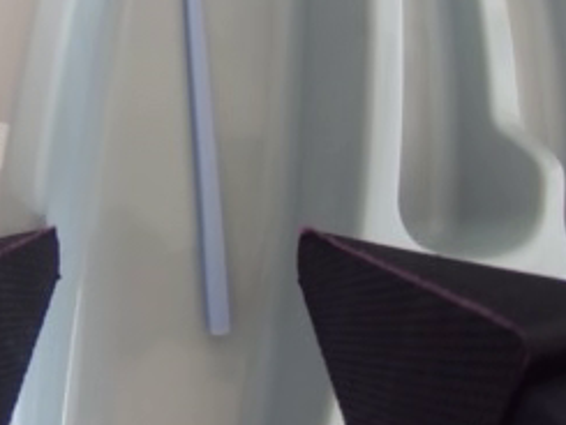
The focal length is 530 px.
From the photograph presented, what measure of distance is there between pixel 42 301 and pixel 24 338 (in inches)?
0.41

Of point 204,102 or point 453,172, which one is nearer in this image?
point 204,102

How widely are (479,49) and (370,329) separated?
0.451 feet

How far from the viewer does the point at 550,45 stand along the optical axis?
21.6cm

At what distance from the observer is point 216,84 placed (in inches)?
6.64

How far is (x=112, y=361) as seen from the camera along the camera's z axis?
0.505ft

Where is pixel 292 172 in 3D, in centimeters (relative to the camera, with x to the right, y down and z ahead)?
(0.3, -1.3, 17.4)

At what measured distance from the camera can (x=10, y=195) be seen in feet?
0.342

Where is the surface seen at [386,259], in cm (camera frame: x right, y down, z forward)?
(1.7, 0.8, 8.7)

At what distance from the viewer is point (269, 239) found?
17.1 centimetres

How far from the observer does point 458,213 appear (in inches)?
7.51

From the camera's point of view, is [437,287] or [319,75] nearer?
[437,287]

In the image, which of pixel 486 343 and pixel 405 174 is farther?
pixel 405 174

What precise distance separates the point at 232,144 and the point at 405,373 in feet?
0.356

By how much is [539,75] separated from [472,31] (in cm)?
5.3

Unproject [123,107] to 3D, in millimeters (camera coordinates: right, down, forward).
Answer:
(-50, -33, 158)

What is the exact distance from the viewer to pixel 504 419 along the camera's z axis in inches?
2.17

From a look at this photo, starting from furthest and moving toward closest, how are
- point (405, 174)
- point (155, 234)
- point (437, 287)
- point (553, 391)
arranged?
point (405, 174)
point (155, 234)
point (437, 287)
point (553, 391)

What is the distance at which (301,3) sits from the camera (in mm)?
179

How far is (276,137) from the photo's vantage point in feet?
0.570

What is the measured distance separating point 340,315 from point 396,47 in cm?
7.4

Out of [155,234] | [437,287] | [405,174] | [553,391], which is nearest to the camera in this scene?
[553,391]

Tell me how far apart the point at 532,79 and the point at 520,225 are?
90 mm
